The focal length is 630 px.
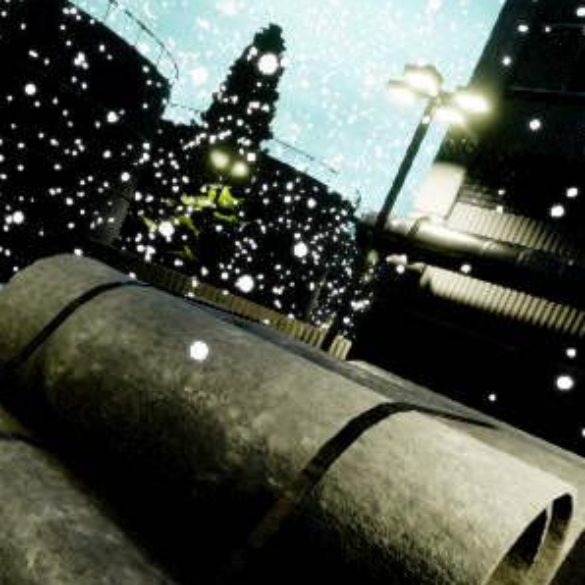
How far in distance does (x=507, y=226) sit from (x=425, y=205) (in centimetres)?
215

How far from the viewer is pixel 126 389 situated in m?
5.05

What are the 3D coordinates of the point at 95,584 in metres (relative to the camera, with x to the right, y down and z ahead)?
(-1.36, 2.02, 3.99)

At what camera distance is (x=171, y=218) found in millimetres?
35095

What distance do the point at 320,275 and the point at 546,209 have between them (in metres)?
31.9

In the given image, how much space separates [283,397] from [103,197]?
1137 inches

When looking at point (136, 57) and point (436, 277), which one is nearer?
point (436, 277)

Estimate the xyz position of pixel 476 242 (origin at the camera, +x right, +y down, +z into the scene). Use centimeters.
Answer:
(403, -102, 1550)

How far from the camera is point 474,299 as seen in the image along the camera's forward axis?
16.7 metres

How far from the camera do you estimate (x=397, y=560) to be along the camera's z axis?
11.8 ft

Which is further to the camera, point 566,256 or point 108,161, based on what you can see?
point 108,161

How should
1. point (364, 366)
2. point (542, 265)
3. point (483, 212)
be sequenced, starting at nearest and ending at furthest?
point (364, 366) < point (542, 265) < point (483, 212)

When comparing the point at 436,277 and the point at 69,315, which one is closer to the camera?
the point at 69,315

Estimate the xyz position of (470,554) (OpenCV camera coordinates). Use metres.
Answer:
(0.96, 1.45, 3.51)

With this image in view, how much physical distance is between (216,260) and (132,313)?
3338cm

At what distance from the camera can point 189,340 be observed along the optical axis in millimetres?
5296

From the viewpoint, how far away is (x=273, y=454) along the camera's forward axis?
4.25 meters

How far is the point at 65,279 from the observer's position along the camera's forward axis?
251 inches

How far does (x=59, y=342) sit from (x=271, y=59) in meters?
3.43

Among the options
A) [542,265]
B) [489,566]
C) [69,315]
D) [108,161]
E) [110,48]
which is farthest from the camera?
[108,161]

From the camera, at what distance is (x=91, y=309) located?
5.86 m

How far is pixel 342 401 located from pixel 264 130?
34.2 meters

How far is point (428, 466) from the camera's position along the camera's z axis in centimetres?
400
